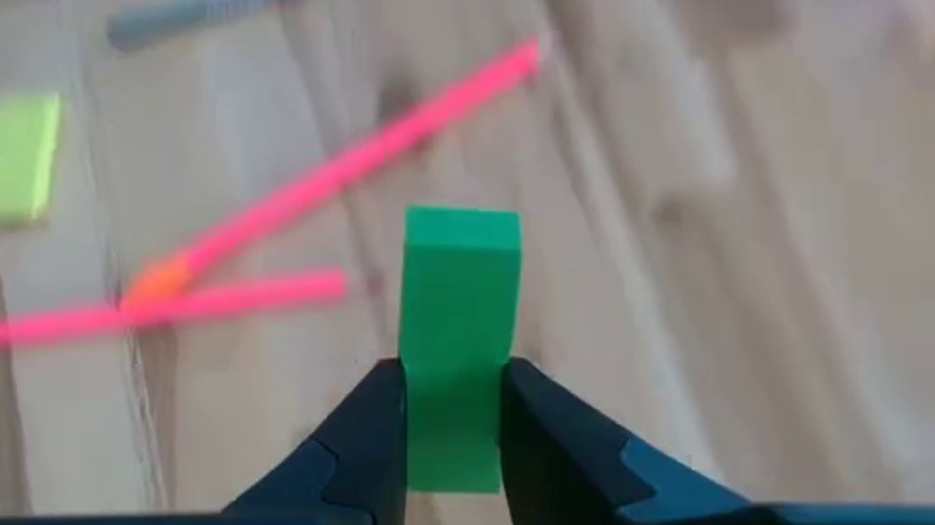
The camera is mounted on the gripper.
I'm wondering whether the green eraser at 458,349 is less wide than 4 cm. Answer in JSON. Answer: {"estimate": true}
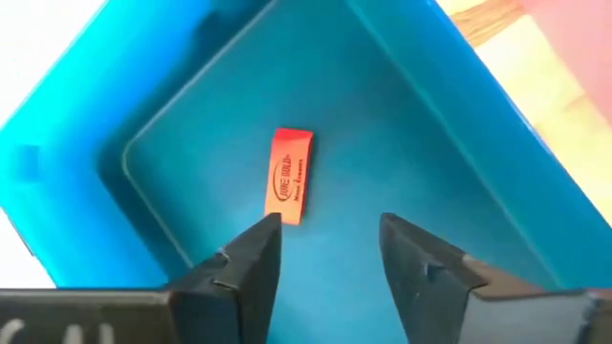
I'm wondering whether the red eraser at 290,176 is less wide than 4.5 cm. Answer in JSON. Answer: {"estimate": true}
